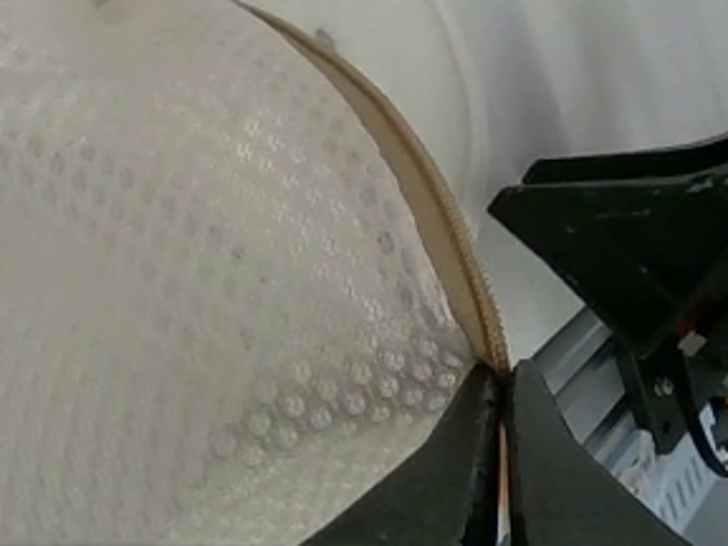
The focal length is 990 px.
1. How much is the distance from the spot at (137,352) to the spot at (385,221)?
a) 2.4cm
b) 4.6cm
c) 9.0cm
b
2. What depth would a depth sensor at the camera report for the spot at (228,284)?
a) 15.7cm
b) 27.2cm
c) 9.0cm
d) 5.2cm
a
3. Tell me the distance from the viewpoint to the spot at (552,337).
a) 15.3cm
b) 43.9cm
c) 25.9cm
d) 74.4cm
b
